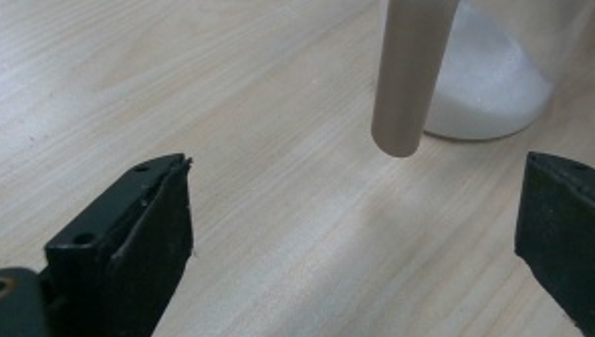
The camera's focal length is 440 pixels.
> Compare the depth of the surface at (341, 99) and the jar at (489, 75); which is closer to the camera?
Pretty sure it's the jar at (489, 75).
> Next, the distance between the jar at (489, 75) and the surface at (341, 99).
About 67 mm.
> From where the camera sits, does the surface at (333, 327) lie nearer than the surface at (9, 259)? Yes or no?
yes
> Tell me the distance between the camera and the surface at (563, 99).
192 mm from the camera.
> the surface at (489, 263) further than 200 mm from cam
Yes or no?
no
